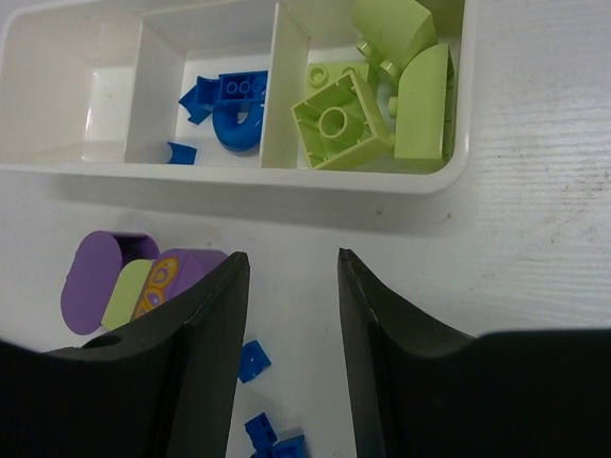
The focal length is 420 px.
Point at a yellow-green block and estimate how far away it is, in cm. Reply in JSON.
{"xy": [133, 274], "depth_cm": 23.0}
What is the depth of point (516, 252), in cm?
18.3
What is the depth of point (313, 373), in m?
0.22
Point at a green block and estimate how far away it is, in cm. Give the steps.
Position in the image: (340, 121)
Opposite edges: (324, 89), (357, 165)
Span in the image = √((357 - 324)² + (165 - 89)²) = 83 px
Actual span ≈ 3.5 cm
Distance = focal length · actual span / span in the image = 420 · 3.5 / 83 = 17.7 cm
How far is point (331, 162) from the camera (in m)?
0.17
